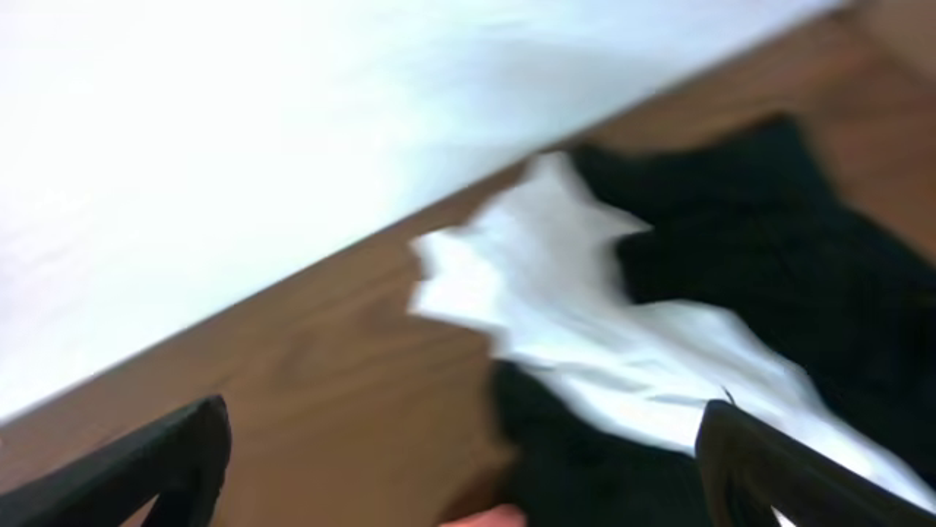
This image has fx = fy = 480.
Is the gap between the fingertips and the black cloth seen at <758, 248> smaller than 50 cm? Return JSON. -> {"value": true}
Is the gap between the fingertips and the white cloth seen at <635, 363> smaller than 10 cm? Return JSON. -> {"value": false}
